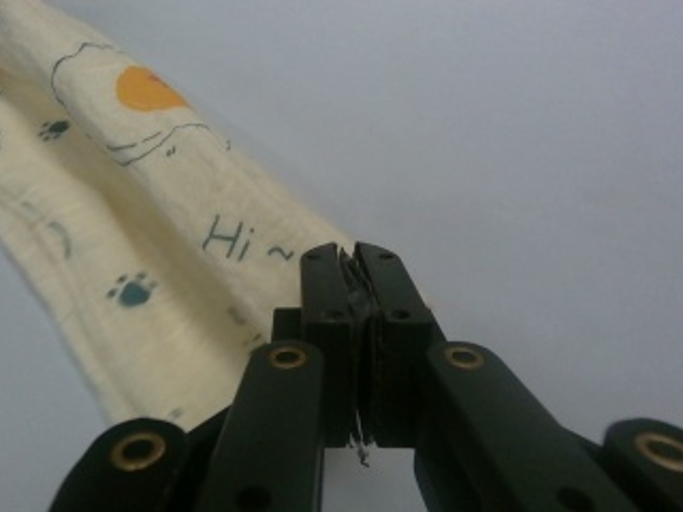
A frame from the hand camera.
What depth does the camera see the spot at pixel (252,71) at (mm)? 247mm or so.
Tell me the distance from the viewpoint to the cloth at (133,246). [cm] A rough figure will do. About 18cm.
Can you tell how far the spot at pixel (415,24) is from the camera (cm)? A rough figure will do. Depth: 27cm.
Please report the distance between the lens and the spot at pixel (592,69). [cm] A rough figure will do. It's 24cm away.
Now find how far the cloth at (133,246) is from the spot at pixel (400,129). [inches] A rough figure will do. It comes to 5in.
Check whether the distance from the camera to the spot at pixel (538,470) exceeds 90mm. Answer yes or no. No
